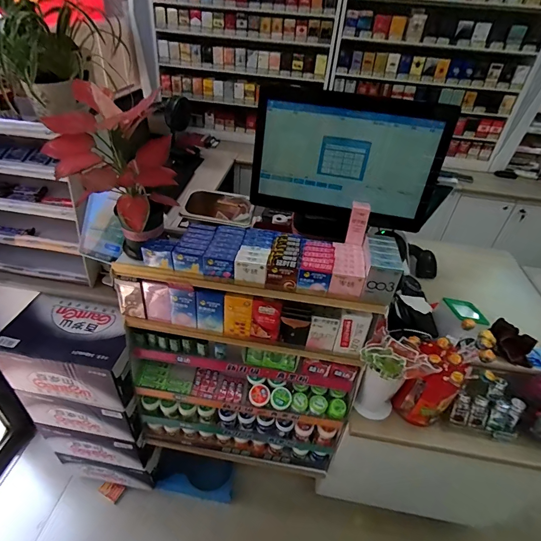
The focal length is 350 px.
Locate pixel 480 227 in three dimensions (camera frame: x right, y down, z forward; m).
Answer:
(1.191, -0.241, 2.027)

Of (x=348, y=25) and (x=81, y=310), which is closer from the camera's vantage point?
(x=81, y=310)

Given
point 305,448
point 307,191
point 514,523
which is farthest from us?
point 514,523

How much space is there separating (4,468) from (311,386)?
1287 millimetres

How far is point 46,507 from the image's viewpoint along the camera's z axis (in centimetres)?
124.8

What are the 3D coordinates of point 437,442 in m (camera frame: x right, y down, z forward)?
(0.424, 0.437, 0.896)

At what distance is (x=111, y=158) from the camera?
701 millimetres

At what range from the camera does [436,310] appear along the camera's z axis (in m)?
0.968

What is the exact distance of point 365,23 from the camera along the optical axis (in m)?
1.782

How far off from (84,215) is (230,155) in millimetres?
1276

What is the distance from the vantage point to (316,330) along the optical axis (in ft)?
2.572

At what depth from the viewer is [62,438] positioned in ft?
3.702

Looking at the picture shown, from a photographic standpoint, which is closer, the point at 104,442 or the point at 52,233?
the point at 52,233

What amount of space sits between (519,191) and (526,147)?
312mm

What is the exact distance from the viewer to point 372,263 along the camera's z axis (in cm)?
67.6

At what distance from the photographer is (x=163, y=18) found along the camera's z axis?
1.902 metres

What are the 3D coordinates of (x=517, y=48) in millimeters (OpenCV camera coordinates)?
(1207, -1082, 1763)

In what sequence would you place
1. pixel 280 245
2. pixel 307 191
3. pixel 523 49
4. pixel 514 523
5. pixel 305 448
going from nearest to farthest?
1. pixel 280 245
2. pixel 307 191
3. pixel 305 448
4. pixel 514 523
5. pixel 523 49

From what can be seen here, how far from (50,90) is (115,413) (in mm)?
837

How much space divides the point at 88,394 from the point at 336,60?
192.0 centimetres

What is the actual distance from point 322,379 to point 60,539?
1.135 metres

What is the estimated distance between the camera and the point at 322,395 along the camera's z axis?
0.954 meters

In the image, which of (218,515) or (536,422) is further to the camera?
(218,515)
